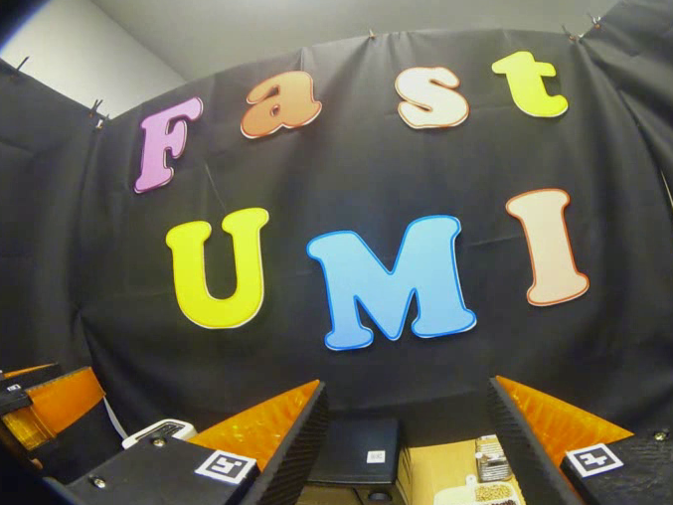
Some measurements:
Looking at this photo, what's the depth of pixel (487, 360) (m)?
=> around 0.627 meters
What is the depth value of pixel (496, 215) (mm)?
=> around 661 millimeters
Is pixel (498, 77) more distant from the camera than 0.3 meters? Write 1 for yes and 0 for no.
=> 1
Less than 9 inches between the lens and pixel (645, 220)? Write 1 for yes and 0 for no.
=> 0
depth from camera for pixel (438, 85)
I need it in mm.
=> around 747 millimeters
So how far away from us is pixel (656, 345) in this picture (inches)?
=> around 19.1 inches
